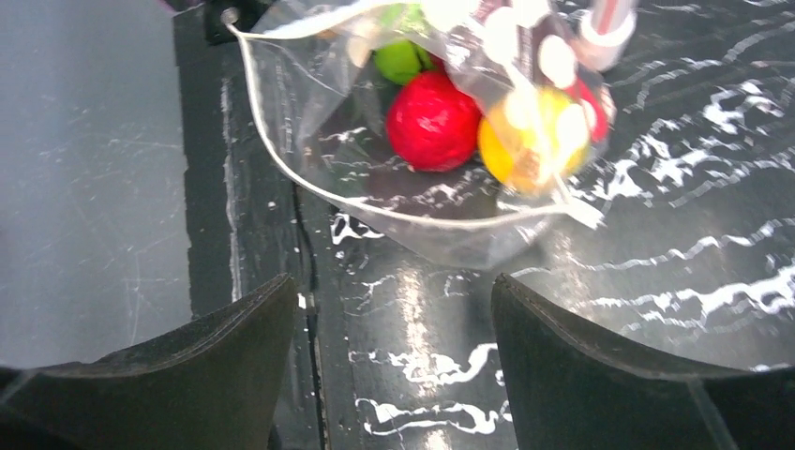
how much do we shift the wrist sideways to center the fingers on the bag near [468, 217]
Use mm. right 61 mm
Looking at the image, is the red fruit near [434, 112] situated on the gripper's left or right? right
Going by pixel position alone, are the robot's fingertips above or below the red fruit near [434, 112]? below
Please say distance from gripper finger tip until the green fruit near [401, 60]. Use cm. approx. 21 cm
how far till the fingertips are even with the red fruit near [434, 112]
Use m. approx. 0.16 m
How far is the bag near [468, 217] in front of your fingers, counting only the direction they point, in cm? approx. 14 cm
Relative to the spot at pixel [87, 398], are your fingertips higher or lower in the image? higher
